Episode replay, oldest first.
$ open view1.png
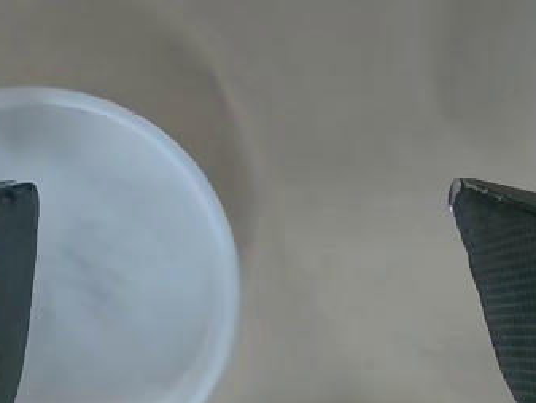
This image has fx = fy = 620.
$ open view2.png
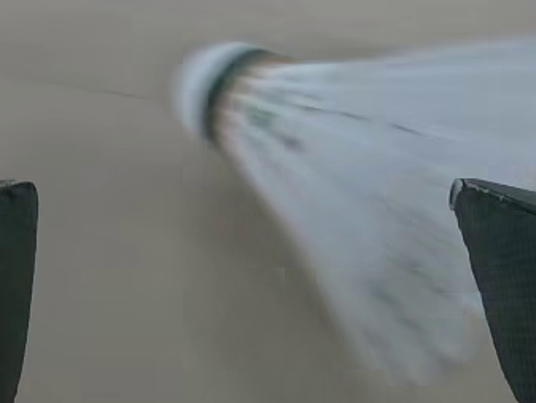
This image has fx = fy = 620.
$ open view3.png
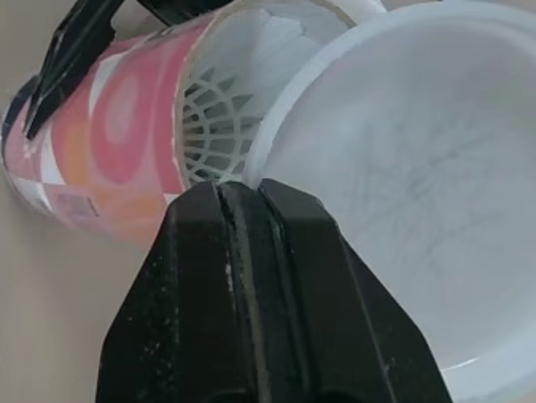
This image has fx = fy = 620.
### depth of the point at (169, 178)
approx. 14.1 centimetres

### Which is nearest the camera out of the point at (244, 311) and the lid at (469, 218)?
the point at (244, 311)

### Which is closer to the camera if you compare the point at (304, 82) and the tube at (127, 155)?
the point at (304, 82)

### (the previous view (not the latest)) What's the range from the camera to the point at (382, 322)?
approx. 12.8 centimetres

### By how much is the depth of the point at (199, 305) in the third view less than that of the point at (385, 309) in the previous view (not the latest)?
6.4 centimetres

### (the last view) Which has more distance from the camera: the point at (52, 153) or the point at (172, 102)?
the point at (52, 153)

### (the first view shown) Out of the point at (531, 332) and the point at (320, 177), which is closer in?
the point at (531, 332)

